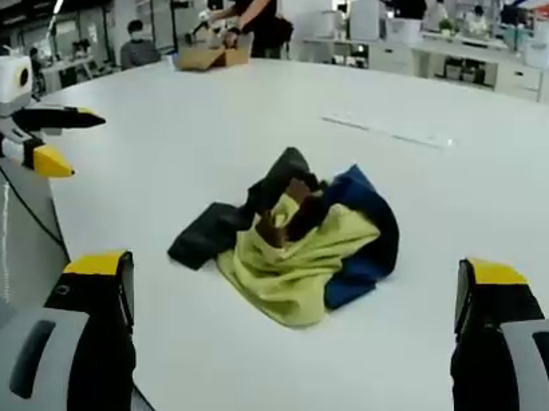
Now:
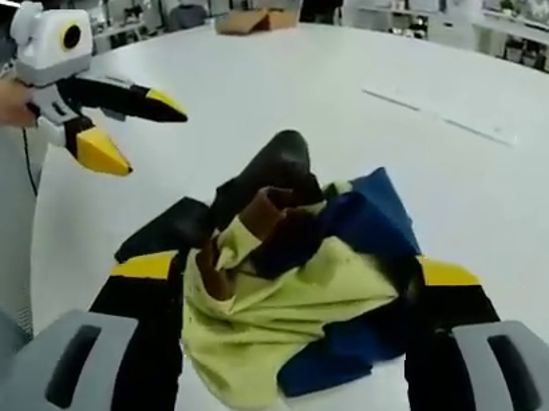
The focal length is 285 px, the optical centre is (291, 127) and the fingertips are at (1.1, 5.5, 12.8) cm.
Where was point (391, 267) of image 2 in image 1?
[373, 216]
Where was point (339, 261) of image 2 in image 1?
[343, 215]
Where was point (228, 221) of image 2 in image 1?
[273, 201]
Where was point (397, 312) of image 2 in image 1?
[381, 244]
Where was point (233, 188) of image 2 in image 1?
[261, 187]
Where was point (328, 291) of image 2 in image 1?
[341, 233]
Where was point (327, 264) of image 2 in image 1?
[336, 218]
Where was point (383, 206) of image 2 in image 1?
[362, 182]
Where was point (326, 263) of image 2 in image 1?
[335, 218]
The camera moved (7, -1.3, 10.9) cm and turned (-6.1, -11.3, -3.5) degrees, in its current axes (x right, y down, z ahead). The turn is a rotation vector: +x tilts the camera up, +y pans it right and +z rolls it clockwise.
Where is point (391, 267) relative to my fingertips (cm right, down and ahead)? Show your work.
Same point in image 1: (373, 216)
Lens distortion: too large to triangulate
Estimated depth ≈ 14.0 cm
Right of the camera ≈ 5.7 cm
Down from the camera ≈ 7.9 cm
From the fingertips = (right, down, depth) − fingertips = (5.7, 7.9, 14.0) − (1.1, 5.5, 12.8) = (4.6, 2.4, 1.2) cm
Between the fingers? no
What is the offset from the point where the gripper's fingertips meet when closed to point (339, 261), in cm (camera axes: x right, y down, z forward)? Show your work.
Same point in image 1: (343, 215)
Lens distortion: noticeable, but triangulation still works here
Without the rotation = (343, 215) rotated by (6.1, 11.3, 3.5) degrees = (397, 191)
Disparity in y = 191 − 261 = -70 px
Pixels from centre = 191 − 127 = 64 px
Depth = (focal length × move down − pixels from centre × move ahead) ÷ disparity = (285 × (-1.3) − 64 × 10.9) ÷ (-70) = (-370.5 − 697.6) ÷ (-70) = -1068.1 ÷ (-70) = 15.3 cm
Right of the camera ≈ 2.8 cm
Down from the camera ≈ 7.9 cm
From the fingertips = (right, down, depth) − fingertips = (2.8, 7.9, 15.3) − (1.1, 5.5, 12.8) = (1.7, 2.4, 2.5) cm
Between the fingers? no
